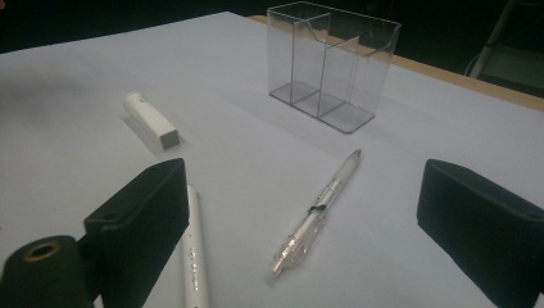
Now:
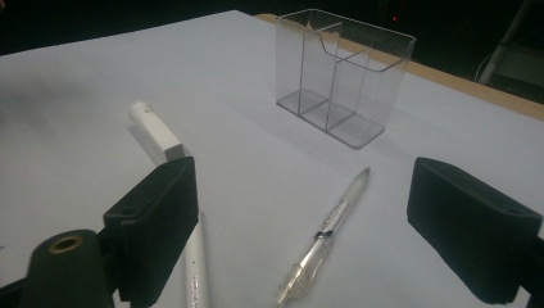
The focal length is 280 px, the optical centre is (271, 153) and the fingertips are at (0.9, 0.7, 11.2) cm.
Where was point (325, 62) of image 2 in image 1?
[315, 49]
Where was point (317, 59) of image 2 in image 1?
[307, 47]
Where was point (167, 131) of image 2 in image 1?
[162, 119]
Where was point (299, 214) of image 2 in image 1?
[293, 192]
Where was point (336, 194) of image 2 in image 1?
[329, 173]
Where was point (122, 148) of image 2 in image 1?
[117, 138]
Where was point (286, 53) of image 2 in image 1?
[277, 44]
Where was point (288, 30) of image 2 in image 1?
[277, 20]
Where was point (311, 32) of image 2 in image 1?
[300, 21]
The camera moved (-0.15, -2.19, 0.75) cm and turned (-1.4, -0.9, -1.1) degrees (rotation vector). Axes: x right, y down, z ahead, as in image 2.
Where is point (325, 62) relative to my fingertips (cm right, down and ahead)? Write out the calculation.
Same point in image 1: (315, 49)
Lens distortion: small
Corrected for the turn = (315, 49) rotated by (1.4, 0.9, 1.1) degrees = (322, 42)
Disparity in y = 42 - 62 = -20 px
Pixels from centre = 42 - 153 = -111 px
Depth = (focal length * move down - pixels from centre * move ahead) / disparity = (280 * (-2.19) - (-111) * 0.75) / (-20) = (-613.2 - (-83.25)) / (-20) = -529.95 / (-20) = 26.5 cm
Right of the camera = (x - centre x) * depth / focal length = (325 - 271) * 26.5 / 280 = 5.1 cm
Down from the camera = (y - centre y) * depth / focal length = (62 - 153) * 26.5 / 280 = -8.6 cm
Offset = (right, down, depth) - fingertips = (5.1, -8.6, 26.5) - (0.9, 0.7, 11.2) = (4.2, -9.3, 15.3) cm
Would closing now pinch that exact spot? no
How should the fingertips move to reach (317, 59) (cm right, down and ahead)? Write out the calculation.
Same point in image 1: (307, 47)
Lens distortion: small
Corrected for the turn = (307, 47) rotated by (1.4, 0.9, 1.1) degrees = (314, 40)
Disparity in y = 40 - 59 = -19 px
Pixels from centre = 40 - 153 = -113 px
Depth = (focal length * move down - pixels from centre * move ahead) / disparity = (280 * (-2.19) - (-113) * 0.75) / (-19) = (-613.2 - (-84.75)) / (-19) = -528.45 / (-19) = 27.8 cm
Right of the camera = (x - centre x) * depth / focal length = (317 - 271) * 27.8 / 280 = 4.6 cm
Down from the camera = (y - centre y) * depth / focal length = (59 - 153) * 27.8 / 280 = -9.3 cm
Offset = (right, down, depth) - fingertips = (4.6, -9.3, 27.8) - (0.9, 0.7, 11.2) = (3.7, -10.0, 16.6) cm
Would closing now pinch that exact spot? no
